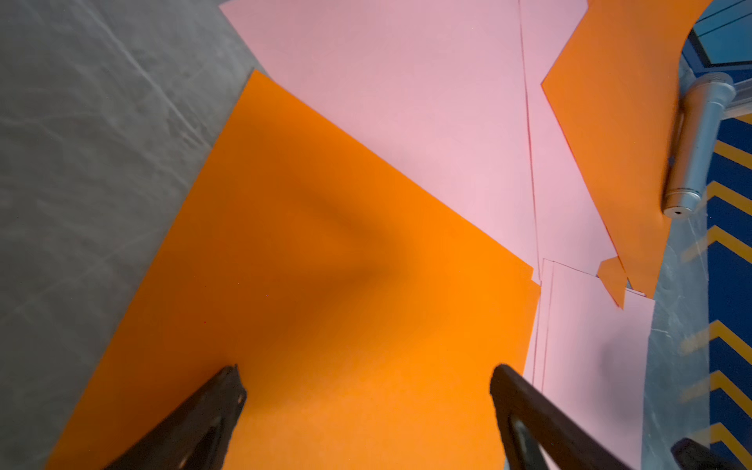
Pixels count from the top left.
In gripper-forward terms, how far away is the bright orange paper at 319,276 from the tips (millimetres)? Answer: 32 millimetres or so.
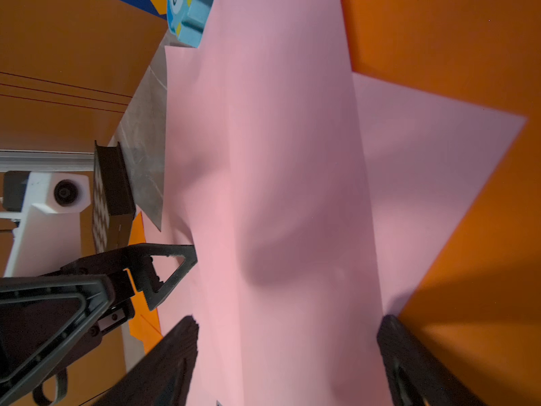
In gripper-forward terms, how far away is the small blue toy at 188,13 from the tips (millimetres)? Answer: 140 millimetres or so.
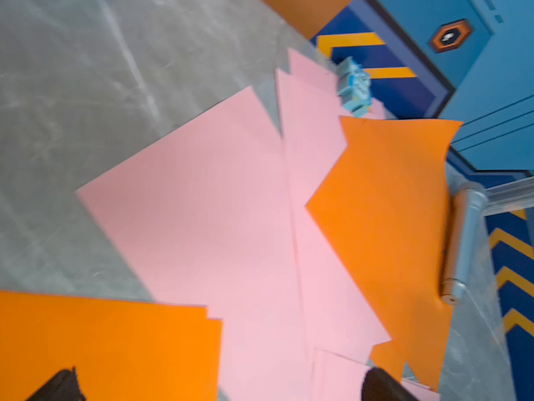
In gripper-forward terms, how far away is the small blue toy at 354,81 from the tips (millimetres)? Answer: 381 millimetres or so.
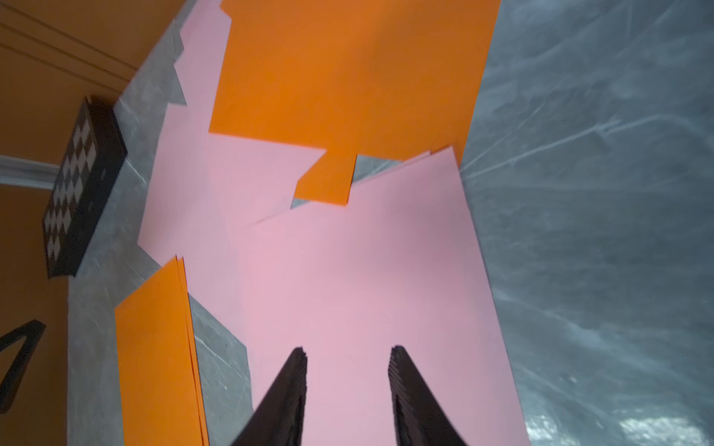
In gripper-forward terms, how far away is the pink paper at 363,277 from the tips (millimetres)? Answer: 91 millimetres or so.
